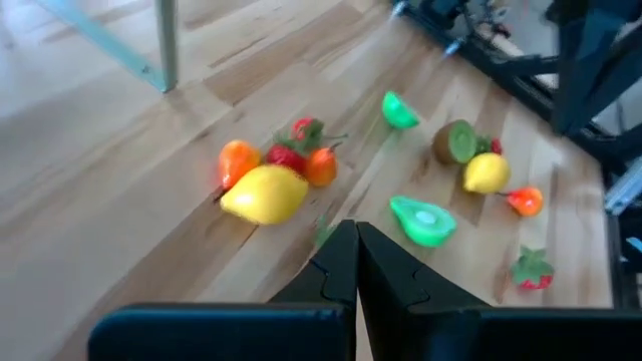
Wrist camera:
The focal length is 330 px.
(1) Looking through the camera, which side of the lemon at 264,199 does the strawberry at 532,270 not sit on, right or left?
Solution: left
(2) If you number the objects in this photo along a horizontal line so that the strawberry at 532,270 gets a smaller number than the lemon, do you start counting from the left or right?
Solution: right
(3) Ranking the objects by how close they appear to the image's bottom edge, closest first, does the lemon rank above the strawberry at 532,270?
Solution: no
